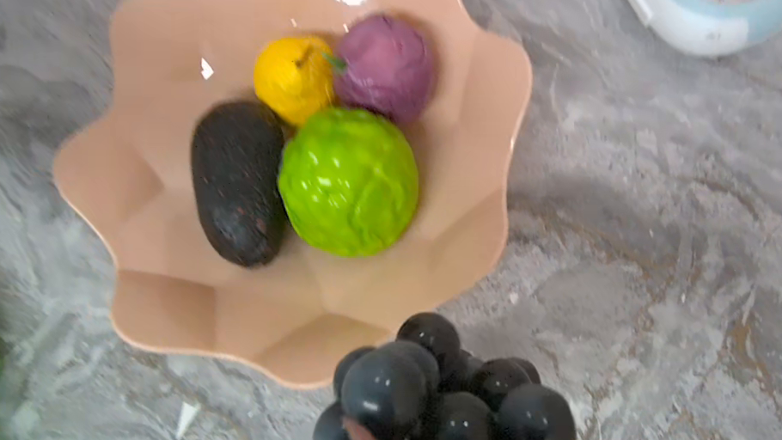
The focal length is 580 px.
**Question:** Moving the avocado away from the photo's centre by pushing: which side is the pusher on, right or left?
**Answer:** right

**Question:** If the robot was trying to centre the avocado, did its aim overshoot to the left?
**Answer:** no

